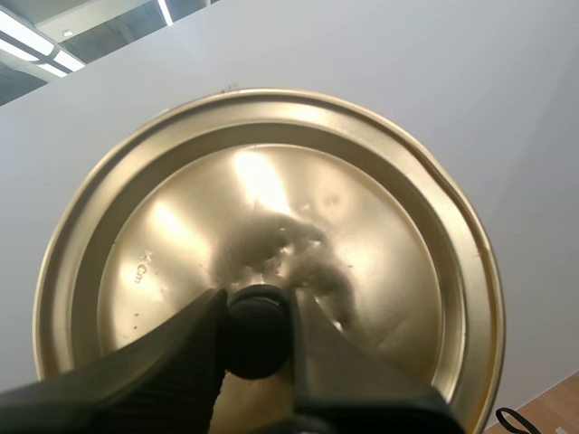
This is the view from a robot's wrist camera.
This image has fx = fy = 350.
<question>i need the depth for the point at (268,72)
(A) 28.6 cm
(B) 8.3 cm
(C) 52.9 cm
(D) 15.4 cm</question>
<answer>C</answer>
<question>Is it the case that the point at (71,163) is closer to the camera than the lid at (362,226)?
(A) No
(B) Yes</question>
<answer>A</answer>
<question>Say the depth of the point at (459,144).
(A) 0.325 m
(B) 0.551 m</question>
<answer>B</answer>
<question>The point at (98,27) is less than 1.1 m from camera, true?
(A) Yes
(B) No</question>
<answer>A</answer>
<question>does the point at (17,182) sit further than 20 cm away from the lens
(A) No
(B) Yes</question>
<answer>B</answer>
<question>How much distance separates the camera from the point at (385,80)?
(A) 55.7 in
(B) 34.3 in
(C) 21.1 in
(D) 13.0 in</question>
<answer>C</answer>
